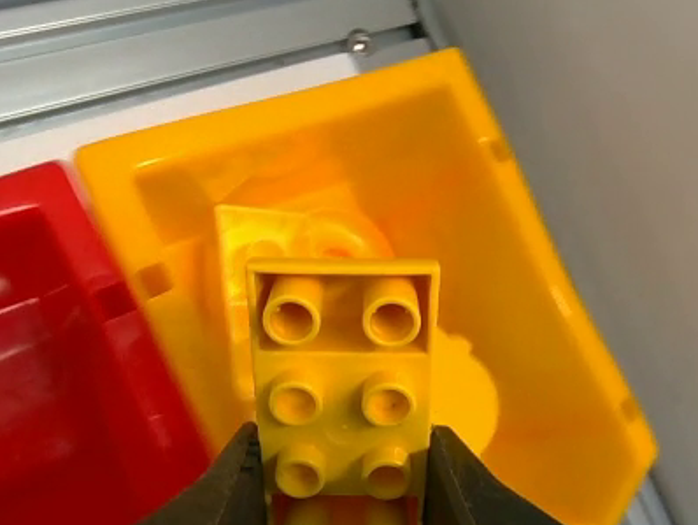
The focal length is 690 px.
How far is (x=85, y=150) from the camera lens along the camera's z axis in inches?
6.33

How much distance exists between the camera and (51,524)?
0.20m

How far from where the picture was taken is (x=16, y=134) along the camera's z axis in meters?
0.25

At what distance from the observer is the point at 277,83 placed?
0.30 m

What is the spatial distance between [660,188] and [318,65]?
0.533ft

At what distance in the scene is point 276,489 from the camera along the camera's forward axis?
0.330ft

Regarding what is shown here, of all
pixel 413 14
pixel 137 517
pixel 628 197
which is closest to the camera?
pixel 137 517

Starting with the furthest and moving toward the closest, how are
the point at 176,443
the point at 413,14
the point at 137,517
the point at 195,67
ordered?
the point at 413,14, the point at 195,67, the point at 137,517, the point at 176,443

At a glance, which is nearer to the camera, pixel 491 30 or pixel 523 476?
pixel 523 476

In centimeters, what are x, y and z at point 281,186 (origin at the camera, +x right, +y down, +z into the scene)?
(-2.1, -2.3, 21.8)

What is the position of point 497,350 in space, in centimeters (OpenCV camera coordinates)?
(5.0, 3.0, 23.0)

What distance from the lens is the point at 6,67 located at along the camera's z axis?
259 mm

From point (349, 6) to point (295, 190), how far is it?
5.65 inches

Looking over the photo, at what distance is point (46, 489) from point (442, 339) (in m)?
0.13

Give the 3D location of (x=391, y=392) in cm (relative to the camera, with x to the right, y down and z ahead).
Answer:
(0.7, 2.2, 11.5)

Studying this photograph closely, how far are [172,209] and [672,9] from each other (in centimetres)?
21.7

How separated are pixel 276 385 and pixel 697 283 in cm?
26.1

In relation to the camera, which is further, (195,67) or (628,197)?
(628,197)

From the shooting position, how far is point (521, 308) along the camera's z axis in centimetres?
21.8

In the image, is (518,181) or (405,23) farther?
(405,23)

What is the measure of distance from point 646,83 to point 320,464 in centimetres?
25.3

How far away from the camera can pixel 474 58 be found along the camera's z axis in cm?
38.0

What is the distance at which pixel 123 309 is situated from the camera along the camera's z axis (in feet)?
0.51
